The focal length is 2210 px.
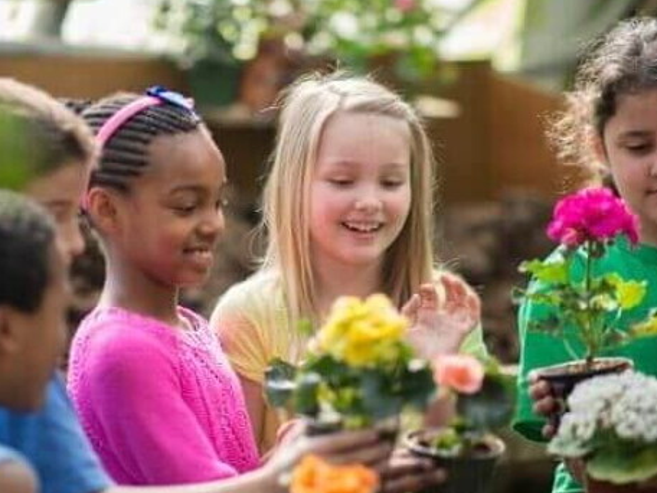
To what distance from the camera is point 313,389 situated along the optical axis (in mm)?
2582

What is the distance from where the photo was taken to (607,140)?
358 cm

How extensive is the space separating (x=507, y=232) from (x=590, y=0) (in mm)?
1751

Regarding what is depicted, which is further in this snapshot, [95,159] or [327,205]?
[327,205]

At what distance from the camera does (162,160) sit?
10.3 feet

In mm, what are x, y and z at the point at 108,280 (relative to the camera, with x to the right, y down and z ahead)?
(-316, 49, 3171)

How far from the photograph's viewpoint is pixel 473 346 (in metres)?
3.48

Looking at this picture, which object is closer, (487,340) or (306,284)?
(306,284)

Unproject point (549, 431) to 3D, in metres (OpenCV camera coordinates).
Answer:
(0.32, 0.26, 3.16)

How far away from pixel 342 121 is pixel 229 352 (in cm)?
42

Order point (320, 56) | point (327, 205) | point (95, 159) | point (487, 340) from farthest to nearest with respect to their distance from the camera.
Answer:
point (320, 56) > point (487, 340) > point (327, 205) > point (95, 159)

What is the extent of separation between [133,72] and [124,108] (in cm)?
435

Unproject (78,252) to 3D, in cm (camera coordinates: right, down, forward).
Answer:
(-32, 1, 280)

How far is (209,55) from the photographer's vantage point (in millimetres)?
7688

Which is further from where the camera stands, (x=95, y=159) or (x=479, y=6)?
(x=479, y=6)

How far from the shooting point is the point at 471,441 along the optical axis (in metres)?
2.79

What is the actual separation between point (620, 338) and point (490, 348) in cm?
299

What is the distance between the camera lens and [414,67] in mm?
7943

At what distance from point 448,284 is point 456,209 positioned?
4.44 meters

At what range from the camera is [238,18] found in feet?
25.5

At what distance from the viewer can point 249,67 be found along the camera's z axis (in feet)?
25.4

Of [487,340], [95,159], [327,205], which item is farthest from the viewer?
[487,340]

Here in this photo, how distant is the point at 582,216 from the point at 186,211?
57 centimetres
